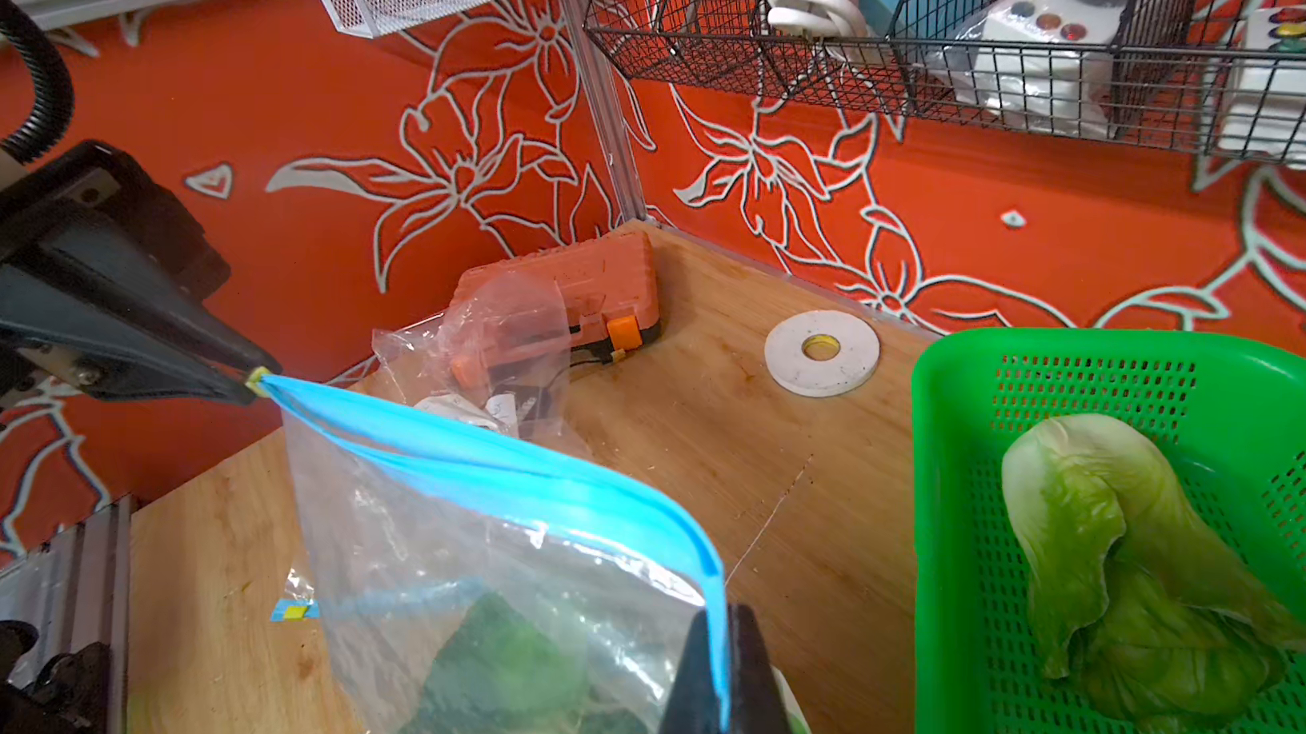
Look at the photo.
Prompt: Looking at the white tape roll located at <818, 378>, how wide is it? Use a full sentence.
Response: The white tape roll located at <818, 378> measures 12.1cm across.

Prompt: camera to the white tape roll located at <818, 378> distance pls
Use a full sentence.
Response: The distance from the camera to the white tape roll located at <818, 378> is 55.3cm.

